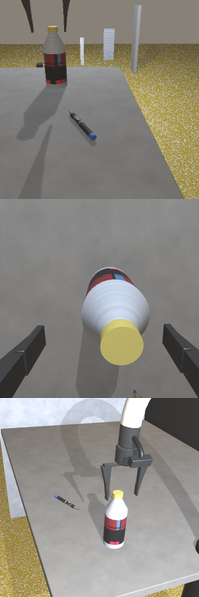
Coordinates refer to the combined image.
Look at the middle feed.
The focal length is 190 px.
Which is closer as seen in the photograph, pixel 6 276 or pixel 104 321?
pixel 104 321

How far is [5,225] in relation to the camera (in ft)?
0.911

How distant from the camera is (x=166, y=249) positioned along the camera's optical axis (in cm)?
28.5

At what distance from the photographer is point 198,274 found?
0.295 metres

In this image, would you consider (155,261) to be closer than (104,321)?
No

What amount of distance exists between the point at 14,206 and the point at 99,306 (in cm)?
21.5

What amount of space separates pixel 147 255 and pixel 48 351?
0.236m

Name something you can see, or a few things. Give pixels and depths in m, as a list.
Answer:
- bottle [117,307]: 0.151 m

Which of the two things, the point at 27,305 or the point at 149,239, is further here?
the point at 27,305

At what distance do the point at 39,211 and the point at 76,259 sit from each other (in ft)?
0.278

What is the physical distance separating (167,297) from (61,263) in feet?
0.597

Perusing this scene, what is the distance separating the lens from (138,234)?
0.916ft

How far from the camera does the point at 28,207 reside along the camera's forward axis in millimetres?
271

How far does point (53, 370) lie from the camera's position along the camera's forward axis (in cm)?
34.7

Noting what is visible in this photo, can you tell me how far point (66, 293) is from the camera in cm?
30.6

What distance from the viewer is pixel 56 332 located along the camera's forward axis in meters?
0.326

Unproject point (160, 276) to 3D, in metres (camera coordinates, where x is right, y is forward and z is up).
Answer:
(0.098, 0.296, 0.037)

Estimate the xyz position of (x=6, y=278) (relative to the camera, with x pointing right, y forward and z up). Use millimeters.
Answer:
(-146, 299, 32)
